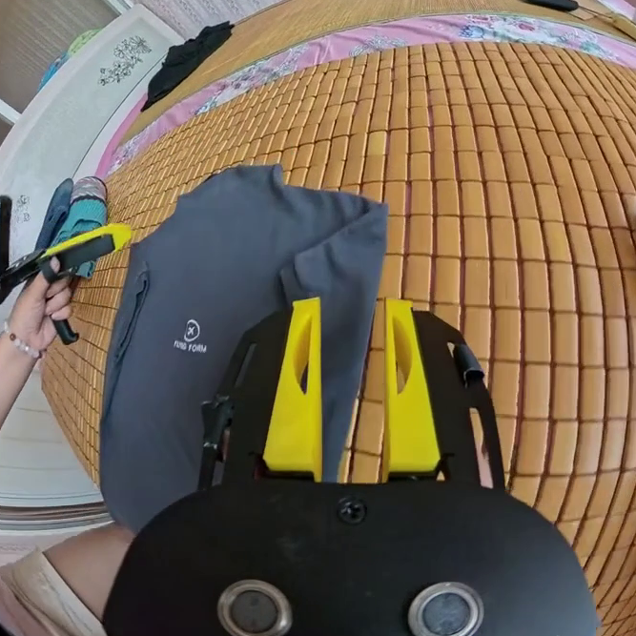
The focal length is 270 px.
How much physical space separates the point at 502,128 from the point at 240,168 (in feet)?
1.049

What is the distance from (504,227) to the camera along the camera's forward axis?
0.168 meters

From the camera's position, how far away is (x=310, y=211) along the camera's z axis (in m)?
0.253

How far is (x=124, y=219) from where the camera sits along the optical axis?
1.613ft

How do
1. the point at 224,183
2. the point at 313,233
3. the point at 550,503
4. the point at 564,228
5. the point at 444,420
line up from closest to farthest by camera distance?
the point at 444,420 → the point at 550,503 → the point at 564,228 → the point at 313,233 → the point at 224,183

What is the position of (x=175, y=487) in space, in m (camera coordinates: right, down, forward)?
(-0.172, 0.199, 0.260)

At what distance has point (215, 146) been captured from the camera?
390 millimetres

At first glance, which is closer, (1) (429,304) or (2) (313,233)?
(1) (429,304)

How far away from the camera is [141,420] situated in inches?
12.14

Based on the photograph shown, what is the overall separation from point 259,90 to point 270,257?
1.285 feet

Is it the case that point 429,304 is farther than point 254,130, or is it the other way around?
point 254,130

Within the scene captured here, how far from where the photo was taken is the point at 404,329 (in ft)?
0.307

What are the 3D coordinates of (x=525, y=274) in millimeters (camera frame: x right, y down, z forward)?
(151, -31, 156)

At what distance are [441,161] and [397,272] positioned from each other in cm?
11.9

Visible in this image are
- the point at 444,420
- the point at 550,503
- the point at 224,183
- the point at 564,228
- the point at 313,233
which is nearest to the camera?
the point at 444,420

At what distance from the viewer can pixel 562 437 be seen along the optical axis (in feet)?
0.399

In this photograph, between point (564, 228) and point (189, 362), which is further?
point (189, 362)

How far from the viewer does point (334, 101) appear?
28.9 cm

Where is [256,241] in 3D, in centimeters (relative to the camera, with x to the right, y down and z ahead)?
(-6.9, -8.2, 28.1)

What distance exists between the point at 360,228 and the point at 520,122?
0.207 meters

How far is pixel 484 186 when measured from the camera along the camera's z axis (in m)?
0.182

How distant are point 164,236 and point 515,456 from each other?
493 mm

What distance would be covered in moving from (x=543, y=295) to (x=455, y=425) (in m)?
0.156
